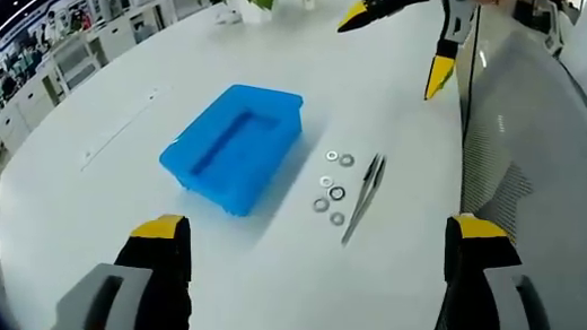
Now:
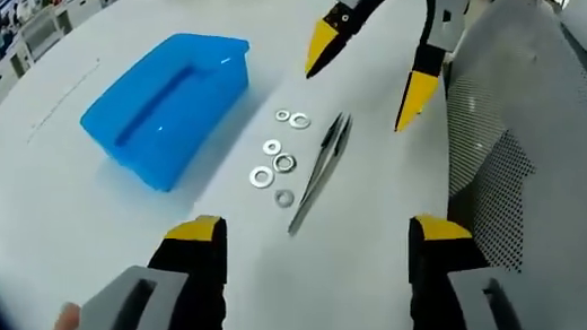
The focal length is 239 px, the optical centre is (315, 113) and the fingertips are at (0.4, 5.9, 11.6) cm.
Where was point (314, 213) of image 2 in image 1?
[360, 229]
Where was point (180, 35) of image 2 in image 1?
[239, 86]
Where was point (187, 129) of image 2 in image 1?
[261, 169]
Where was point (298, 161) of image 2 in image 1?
[346, 191]
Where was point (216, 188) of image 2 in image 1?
[284, 213]
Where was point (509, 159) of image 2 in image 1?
[508, 186]
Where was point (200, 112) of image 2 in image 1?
[269, 156]
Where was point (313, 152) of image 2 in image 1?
[357, 184]
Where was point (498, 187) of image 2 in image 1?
[499, 208]
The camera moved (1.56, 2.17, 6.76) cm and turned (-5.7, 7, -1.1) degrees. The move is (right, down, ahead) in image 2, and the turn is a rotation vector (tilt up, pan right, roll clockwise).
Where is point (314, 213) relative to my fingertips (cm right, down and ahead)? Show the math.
Match in image 1: (360, 229)
Lens distortion: too large to triangulate
Depth by eye: about 16.2 cm
Right of the camera: about -0.1 cm
Down from the camera: about 7.3 cm
From the fingertips = (right, down, depth) - fingertips = (-0.1, 7.3, 16.2) - (0.4, 5.9, 11.6) = (-0.5, 1.4, 4.6) cm
Between the fingers? no
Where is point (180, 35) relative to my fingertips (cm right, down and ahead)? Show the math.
Match in image 1: (239, 86)
Lens distortion: too large to triangulate
Depth by eye: about 25.2 cm
Right of the camera: about -16.9 cm
Down from the camera: about -9.7 cm
From the fingertips = (right, down, depth) - fingertips = (-16.9, -9.7, 25.2) - (0.4, 5.9, 11.6) = (-17.3, -15.6, 13.6) cm
Between the fingers? no
